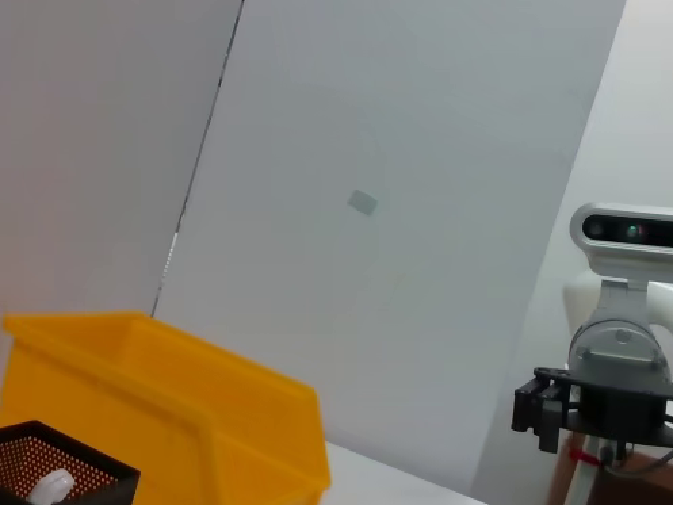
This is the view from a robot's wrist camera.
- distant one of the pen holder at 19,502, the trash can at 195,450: the trash can
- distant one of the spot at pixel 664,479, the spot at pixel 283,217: the spot at pixel 664,479
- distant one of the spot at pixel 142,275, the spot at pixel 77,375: the spot at pixel 142,275
